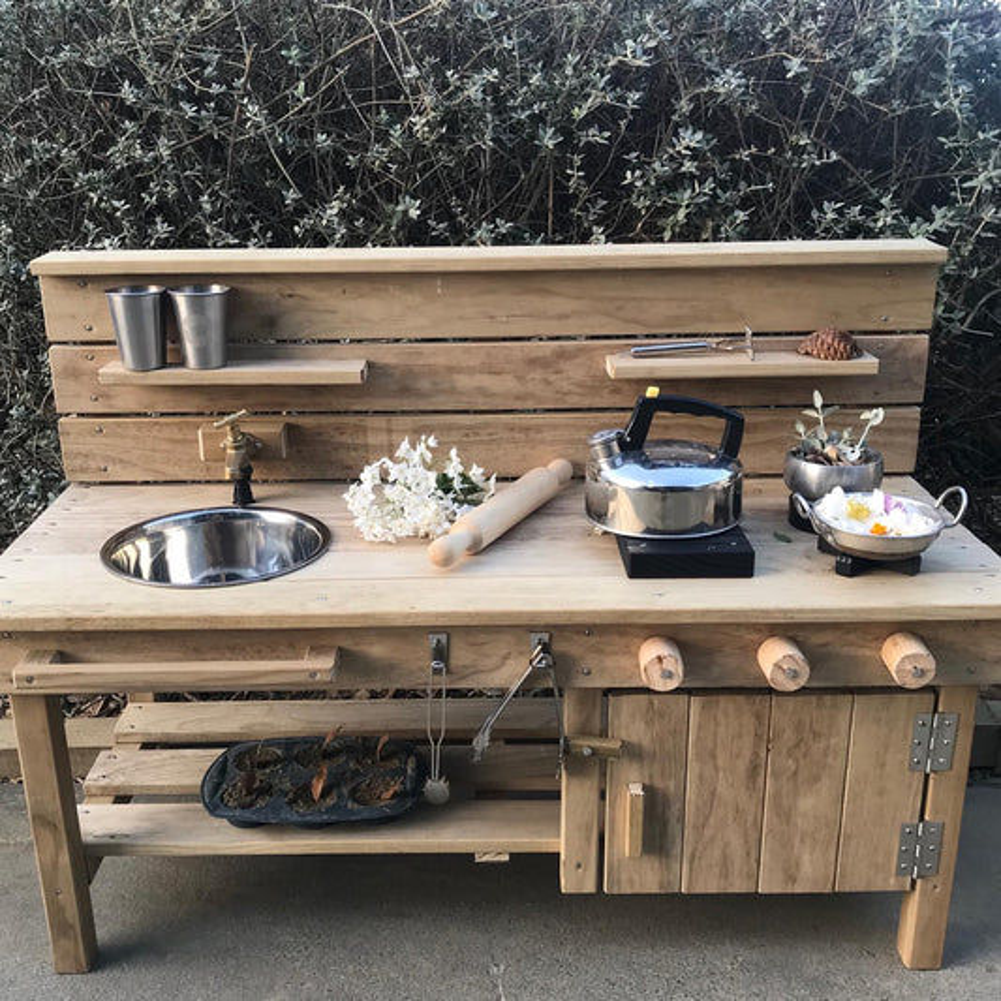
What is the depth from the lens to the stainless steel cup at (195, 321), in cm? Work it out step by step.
Opposite edges: (199, 284), (199, 370)
Physical span parallel to the image plane ≈ 20.4 cm
Span in pixels = 370 − 284 = 86 px
Focal length ≈ 1130 px
Depth = focal length × physical span ÷ span in pixels = 1130 × 20.4 ÷ 86 = 268.0 cm
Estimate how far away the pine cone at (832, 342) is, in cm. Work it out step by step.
Opposite edges: (797, 349), (860, 349)
Physical span parallel to the image plane ≈ 15.3 cm
Span in pixels = 860 − 797 = 63 px
Depth = focal length × physical span ÷ span in pixels = 1130 × 15.3 ÷ 63 = 274.4 cm
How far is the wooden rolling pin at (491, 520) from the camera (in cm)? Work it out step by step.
Opposite edges: (430, 562), (571, 464)
Physical span parallel to the image plane ≈ 37.7 cm
Span in pixels = √((571 − 430)² + (562 − 464)²) = 172 px
Depth = focal length × physical span ÷ span in pixels = 1130 × 37.7 ÷ 172 = 247.7 cm
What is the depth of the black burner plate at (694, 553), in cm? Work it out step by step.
Opposite edges: (619, 553), (754, 552)
Physical span parallel to the image plane ≈ 27.3 cm
Span in pixels = √((754 − 619)² + (553 − 552)²) = 135 px
Depth = focal length × physical span ÷ span in pixels = 1130 × 27.3 ÷ 135 = 228.5 cm
